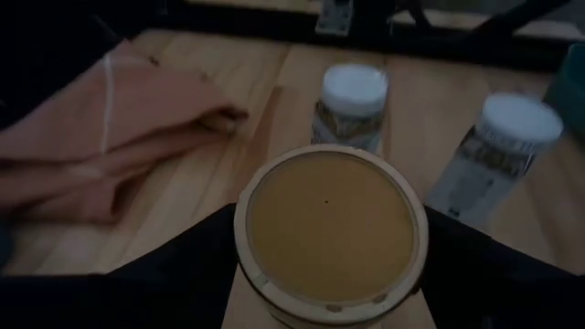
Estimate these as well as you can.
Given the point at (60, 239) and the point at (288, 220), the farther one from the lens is the point at (60, 239).
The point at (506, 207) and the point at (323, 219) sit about 25 cm from each other.
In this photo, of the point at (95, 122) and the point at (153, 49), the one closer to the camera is the point at (95, 122).
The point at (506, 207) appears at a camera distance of 27 cm.
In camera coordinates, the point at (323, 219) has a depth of 9 cm.
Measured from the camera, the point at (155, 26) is 49 cm away.
